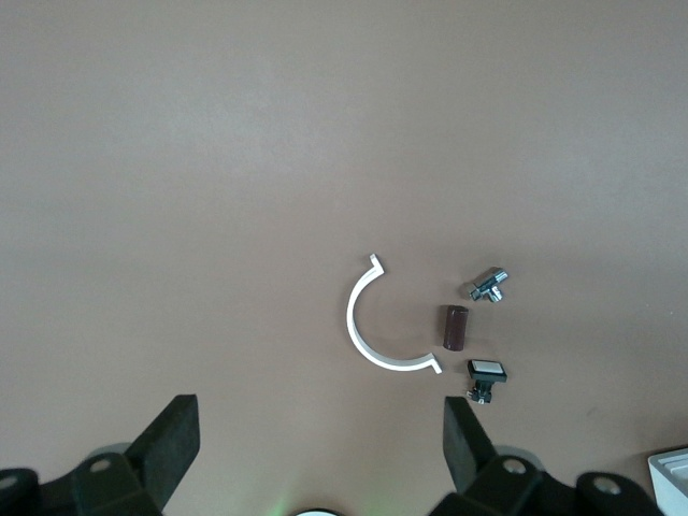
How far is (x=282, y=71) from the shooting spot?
1.861 ft

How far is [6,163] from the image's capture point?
61.5 cm

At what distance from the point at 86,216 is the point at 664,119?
827 millimetres

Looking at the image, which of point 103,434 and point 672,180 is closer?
point 672,180

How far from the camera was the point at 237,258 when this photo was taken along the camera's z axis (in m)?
0.621

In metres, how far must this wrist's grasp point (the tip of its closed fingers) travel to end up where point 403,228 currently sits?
0.456

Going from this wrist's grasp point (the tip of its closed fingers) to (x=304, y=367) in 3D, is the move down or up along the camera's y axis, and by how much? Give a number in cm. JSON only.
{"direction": "down", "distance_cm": 10.0}

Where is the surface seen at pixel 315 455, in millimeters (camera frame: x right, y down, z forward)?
(-52, 314, 675)

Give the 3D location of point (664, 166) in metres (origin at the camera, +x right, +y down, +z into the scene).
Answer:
(0.430, -0.131, 0.559)

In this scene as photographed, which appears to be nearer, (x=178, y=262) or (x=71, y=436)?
(x=178, y=262)

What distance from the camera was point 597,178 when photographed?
567 mm

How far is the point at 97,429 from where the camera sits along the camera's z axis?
692 mm

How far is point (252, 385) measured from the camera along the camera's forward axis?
659 millimetres

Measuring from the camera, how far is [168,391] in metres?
0.671

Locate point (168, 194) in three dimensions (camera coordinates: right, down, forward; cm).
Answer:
(-26.3, -10.1, 60.9)

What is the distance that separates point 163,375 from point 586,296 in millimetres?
658

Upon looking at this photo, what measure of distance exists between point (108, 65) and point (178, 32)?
4.44 inches

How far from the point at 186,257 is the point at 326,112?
29.6cm

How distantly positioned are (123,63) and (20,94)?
16.1 cm

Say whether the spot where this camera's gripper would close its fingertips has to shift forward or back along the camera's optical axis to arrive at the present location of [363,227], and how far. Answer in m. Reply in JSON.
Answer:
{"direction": "forward", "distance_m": 0.436}

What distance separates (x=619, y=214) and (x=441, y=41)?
0.341 meters

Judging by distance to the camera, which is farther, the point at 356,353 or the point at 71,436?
the point at 71,436

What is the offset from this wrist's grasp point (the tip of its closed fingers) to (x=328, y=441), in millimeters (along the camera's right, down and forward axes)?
(-20, 226, 505)

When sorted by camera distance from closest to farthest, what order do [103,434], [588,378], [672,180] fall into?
1. [672,180]
2. [588,378]
3. [103,434]

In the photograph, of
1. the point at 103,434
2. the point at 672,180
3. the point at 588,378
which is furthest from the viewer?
the point at 103,434

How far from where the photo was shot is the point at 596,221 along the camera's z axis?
57.8 centimetres

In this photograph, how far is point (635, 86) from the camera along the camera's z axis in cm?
54.3
